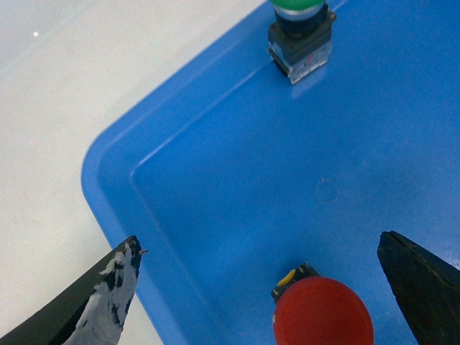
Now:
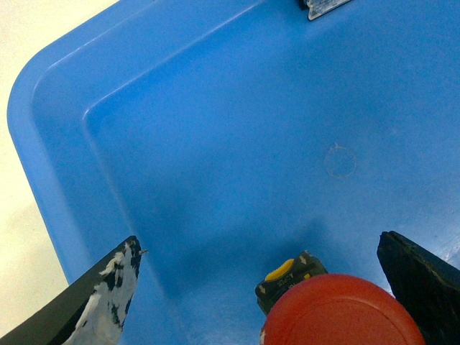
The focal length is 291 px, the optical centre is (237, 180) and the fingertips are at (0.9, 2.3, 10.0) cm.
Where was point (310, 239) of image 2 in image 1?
[310, 253]
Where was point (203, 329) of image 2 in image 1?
[238, 328]
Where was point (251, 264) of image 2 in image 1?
[267, 275]
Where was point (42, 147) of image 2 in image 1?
[107, 203]
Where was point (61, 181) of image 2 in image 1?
[122, 225]
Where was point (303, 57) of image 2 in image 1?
[290, 112]
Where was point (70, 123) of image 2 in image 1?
[123, 183]
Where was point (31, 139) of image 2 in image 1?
[100, 199]
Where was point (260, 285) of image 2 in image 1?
[274, 290]
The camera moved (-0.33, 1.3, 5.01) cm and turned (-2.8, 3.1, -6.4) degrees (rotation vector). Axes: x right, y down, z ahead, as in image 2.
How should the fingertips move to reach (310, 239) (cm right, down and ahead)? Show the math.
Match in image 1: (310, 253)
Lens distortion: small
Corrected for the turn = (310, 253) rotated by (2.8, -3.1, 6.4) degrees = (285, 244)
Shift in x = 285 − 310 = -25 px
Pixels from centre = 285 − 237 = 48 px
Depth = (focal length × move right − pixels from centre × move ahead) / shift = (291 × (-0.33) − 48 × 5.01) / (-25) = (-96.03 − 240.48) / (-25) = -336.51 / (-25) = 13.5 cm
Right of the camera = (x − centre x) × depth / focal length = (310 − 237) × 13.5 / 291 = 3.4 cm
Down from the camera = (y − centre y) × depth / focal length = (239 − 180) × 13.5 / 291 = 2.7 cm
Offset = (right, down, depth) − fingertips = (3.4, 2.7, 13.5) − (0.9, 2.3, 10.0) = (2.5, 0.4, 3.5) cm
Would the fingertips close on that exact spot? no
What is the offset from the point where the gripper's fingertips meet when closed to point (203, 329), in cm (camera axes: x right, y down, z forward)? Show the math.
Match in image 1: (238, 328)
Lens distortion: small
Corrected for the turn = (238, 328) rotated by (2.8, -3.1, 6.4) degrees = (207, 309)
Shift in y = 309 − 329 = -20 px
Pixels from centre = 309 − 180 = 129 px
Depth = (focal length × move down − pixels from centre × move ahead) / shift = (291 × 1.3 − 129 × 5.01) / (-20) = (378.3 − 646.29) / (-20) = -267.99 / (-20) = 13.4 cm
Right of the camera = (x − centre x) × depth / focal length = (203 − 237) × 13.4 / 291 = -1.6 cm
Down from the camera = (y − centre y) × depth / focal length = (329 − 180) × 13.4 / 291 = 6.9 cm
Offset = (right, down, depth) − fingertips = (-1.6, 6.9, 13.4) − (0.9, 2.3, 10.0) = (-2.5, 4.6, 3.4) cm
Would the fingertips close on that exact spot? no
